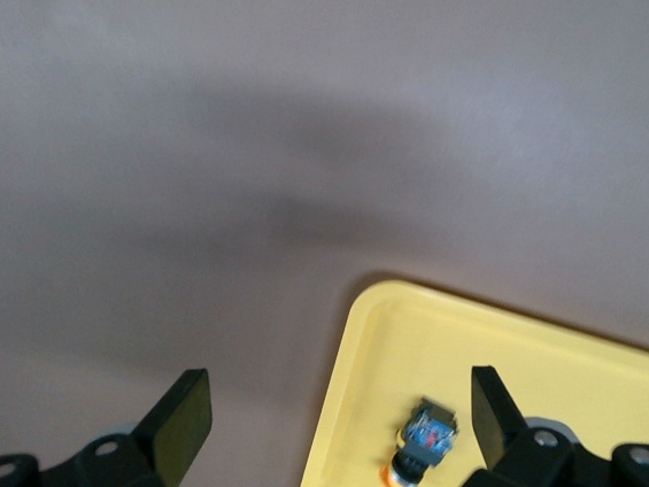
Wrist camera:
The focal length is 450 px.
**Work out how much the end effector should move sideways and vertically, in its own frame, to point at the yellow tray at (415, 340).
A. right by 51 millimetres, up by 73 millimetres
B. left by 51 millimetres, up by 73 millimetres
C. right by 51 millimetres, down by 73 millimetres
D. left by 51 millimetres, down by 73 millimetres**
C

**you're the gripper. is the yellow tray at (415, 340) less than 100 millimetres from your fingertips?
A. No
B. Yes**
A

